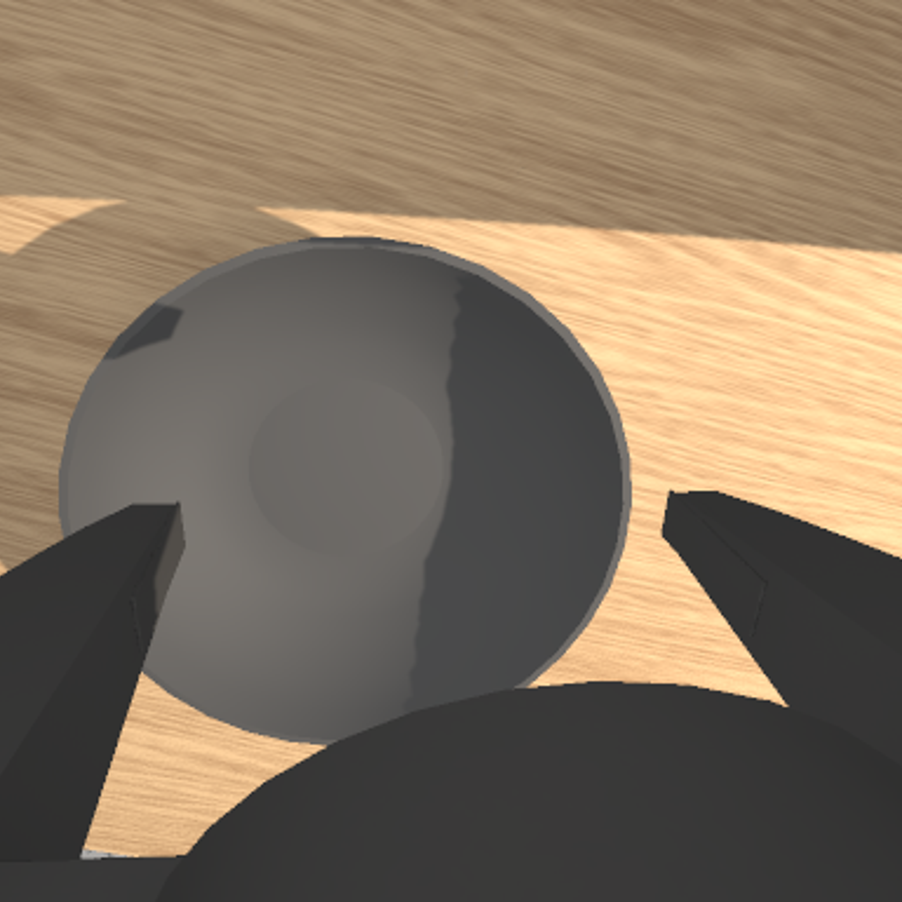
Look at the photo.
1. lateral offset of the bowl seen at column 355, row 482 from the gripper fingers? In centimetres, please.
About 1.0 centimeters left.
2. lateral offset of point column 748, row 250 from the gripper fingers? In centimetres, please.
About 13.5 centimeters right.
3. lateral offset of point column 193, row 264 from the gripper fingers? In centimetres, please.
About 6.9 centimeters left.
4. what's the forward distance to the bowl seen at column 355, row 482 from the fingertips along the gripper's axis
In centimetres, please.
13.7 centimeters more.
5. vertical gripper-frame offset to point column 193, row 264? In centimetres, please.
Jog 2.9 centimeters up.
